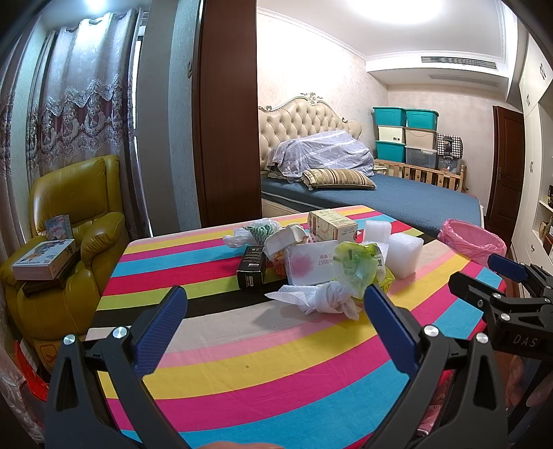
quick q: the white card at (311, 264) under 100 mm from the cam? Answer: no
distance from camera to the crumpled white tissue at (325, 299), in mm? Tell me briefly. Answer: I'd say 268 mm.
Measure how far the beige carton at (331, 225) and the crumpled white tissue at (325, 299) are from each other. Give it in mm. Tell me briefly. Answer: Approximately 157 mm.
